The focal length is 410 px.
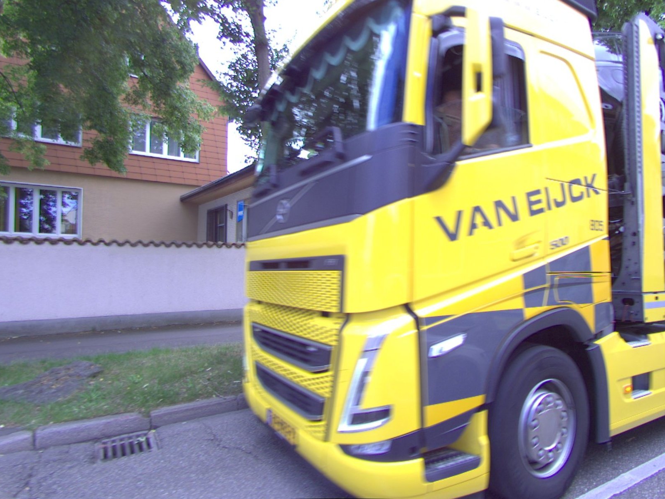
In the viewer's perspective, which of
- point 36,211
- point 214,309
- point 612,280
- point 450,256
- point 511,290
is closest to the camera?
point 450,256

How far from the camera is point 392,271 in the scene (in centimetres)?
261

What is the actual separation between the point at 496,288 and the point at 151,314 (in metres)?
7.98

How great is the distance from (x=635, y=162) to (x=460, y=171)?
2772 mm

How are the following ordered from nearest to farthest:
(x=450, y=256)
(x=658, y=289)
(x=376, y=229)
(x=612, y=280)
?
1. (x=450, y=256)
2. (x=376, y=229)
3. (x=612, y=280)
4. (x=658, y=289)

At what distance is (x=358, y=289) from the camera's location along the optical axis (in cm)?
297

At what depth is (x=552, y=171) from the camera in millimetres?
2762

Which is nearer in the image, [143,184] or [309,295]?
[309,295]

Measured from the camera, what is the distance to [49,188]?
61.6ft

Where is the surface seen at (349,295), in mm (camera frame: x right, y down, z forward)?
(130, 320, 2990)

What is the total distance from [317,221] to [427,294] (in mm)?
1453

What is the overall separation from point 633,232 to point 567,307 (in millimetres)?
1289

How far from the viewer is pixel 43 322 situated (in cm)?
776

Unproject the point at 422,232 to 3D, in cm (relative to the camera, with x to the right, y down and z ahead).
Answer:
(54, -10, 246)

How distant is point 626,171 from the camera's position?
368cm

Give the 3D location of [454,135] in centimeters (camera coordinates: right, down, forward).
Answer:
(72, -65, 241)

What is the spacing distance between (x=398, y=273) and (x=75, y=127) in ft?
26.5

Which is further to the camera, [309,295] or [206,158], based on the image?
[206,158]

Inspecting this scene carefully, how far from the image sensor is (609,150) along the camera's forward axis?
3.16 metres

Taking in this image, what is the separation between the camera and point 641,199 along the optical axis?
3.59 m

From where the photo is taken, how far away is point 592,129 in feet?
10.1

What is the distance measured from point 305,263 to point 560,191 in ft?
7.12

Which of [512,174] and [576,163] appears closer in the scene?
[512,174]
